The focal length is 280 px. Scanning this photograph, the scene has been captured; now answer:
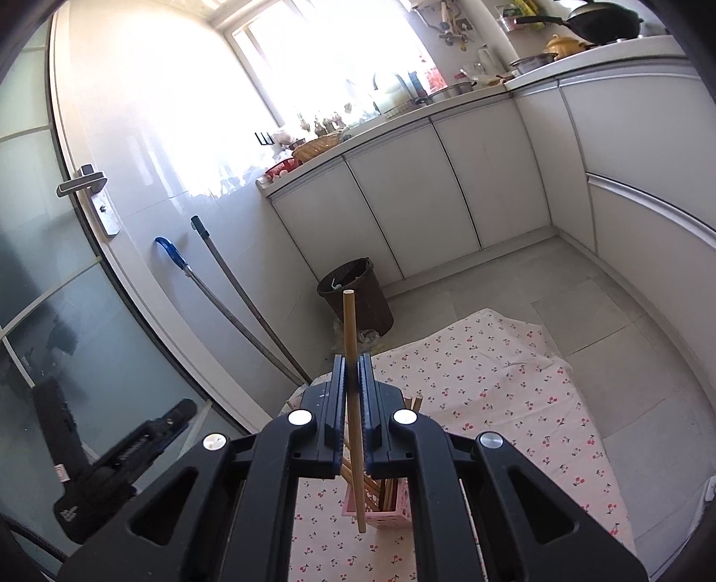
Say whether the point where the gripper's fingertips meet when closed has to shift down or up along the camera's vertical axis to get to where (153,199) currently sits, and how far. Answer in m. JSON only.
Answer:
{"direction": "up", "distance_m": 0.307}

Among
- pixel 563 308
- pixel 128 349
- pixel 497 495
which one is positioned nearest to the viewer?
pixel 497 495

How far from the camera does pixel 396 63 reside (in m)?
1.212

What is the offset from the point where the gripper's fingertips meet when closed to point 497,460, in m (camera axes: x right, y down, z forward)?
(0.036, 0.006, -0.075)

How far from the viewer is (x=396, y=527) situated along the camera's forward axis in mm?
293

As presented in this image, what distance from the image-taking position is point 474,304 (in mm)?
1044

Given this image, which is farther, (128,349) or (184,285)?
(184,285)

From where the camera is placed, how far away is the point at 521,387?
39.2 cm

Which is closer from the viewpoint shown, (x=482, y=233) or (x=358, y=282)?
(x=358, y=282)

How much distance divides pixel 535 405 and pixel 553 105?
91.1 centimetres

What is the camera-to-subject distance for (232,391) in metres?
0.539

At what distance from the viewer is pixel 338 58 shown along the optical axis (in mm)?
1278

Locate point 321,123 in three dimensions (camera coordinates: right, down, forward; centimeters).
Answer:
(-20.0, -108.4, 148.3)

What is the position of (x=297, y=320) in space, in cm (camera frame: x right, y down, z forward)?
(-22.5, 9.9, 110.3)

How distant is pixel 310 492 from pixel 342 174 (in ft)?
3.650

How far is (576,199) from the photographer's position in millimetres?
731

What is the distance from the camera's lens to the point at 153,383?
1.276 feet

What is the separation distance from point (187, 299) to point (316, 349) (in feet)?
2.019

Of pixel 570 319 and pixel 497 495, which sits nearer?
pixel 497 495

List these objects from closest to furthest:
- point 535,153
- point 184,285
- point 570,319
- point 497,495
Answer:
point 497,495 → point 184,285 → point 570,319 → point 535,153

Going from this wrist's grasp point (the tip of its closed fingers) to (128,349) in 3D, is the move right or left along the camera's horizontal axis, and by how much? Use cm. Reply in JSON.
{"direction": "left", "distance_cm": 40.2}

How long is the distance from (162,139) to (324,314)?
1034mm

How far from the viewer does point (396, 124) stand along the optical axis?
949 millimetres

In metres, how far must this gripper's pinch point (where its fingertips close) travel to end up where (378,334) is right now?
0.963

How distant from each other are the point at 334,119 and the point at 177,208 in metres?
1.229

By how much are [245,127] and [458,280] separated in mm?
1351

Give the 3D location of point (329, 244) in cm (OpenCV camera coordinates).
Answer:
(-11.1, -23.9, 127.1)
